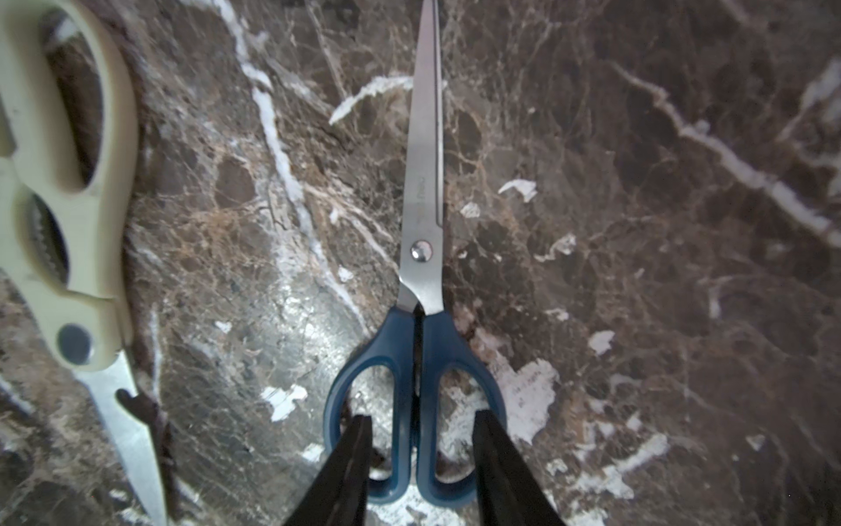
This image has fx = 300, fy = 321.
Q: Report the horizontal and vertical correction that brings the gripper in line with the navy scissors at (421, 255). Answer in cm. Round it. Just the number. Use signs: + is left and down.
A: [+0, -4]
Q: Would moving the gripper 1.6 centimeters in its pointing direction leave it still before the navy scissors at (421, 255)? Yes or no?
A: yes
